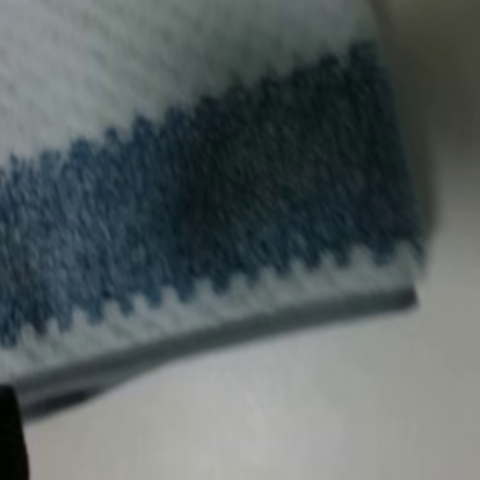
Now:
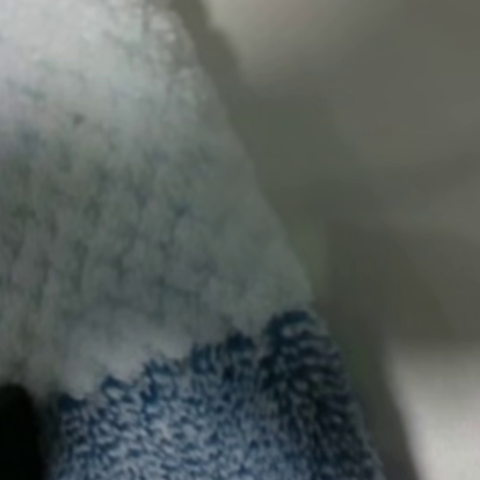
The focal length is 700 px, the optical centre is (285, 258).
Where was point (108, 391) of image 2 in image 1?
[236, 93]
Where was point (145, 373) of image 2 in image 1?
[262, 85]
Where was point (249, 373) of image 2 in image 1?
[333, 83]
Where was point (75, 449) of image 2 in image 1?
[207, 136]
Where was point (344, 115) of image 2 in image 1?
out of view
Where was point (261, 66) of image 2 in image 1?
out of view
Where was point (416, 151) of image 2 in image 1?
out of view
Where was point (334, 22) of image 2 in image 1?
out of view
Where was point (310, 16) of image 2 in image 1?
out of view
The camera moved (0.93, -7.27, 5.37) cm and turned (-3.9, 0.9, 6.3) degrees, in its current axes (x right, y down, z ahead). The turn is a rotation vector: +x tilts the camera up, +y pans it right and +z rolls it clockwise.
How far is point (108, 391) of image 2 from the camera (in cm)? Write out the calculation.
Same point in image 1: (236, 93)
Lens distortion: small
Corrected for the turn = (236, 93) rotated by (3.9, -0.9, -6.3) degrees = (203, 49)
Disparity in y = 49 − 391 = -342 px
Pixels from centre = 49 − 258 = -209 px
Depth = (focal length × move down − pixels from centre × move ahead) / disparity = (700 × (-7.27) − (-209) × 5.37) / (-342) = (-5089 − (-1122.33)) / (-342) = -3966.67 / (-342) = 11.6 cm
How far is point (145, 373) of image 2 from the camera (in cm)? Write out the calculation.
Same point in image 1: (262, 85)
Lens distortion: small
Corrected for the turn = (262, 85) rotated by (3.9, -0.9, -6.3) degrees = (229, 38)
Disparity in y = 38 − 373 = -335 px
Pixels from centre = 38 − 258 = -220 px
Depth = (focal length × move down − pixels from centre × move ahead) / disparity = (700 × (-7.27) − (-220) × 5.37) / (-335) = (-5089 − (-1181.4)) / (-335) = -3907.6 / (-335) = 11.7 cm
